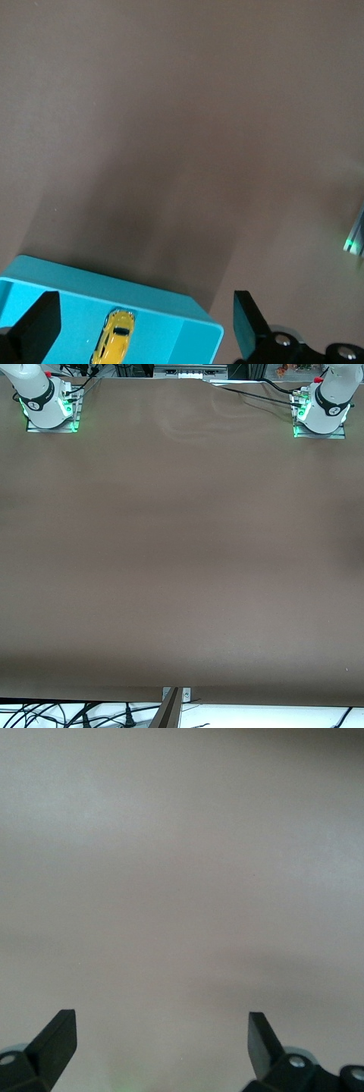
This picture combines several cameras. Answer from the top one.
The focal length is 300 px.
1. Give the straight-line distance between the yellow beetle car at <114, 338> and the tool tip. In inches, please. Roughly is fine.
It measures 13 in.
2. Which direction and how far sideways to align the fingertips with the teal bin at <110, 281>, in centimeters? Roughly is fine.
7 cm to the left, approximately.
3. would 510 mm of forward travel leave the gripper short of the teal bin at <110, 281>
nope
